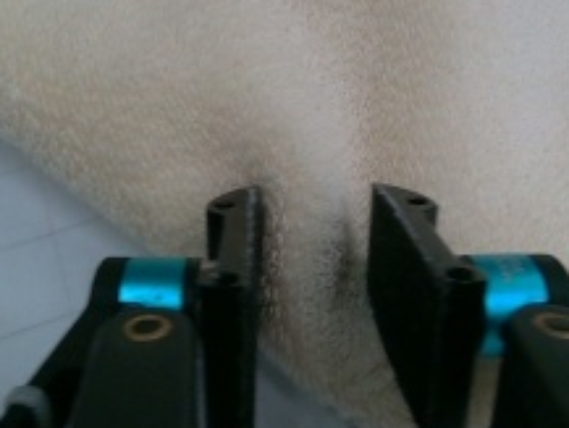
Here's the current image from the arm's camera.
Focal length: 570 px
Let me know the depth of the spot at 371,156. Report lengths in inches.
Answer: about 5.5 in
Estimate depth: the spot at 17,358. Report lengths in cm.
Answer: about 12.3 cm
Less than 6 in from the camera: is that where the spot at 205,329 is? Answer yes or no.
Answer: yes
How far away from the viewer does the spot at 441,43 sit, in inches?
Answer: about 6.6 in
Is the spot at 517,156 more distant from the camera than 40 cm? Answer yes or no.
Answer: no
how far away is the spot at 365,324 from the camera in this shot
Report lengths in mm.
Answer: about 112 mm
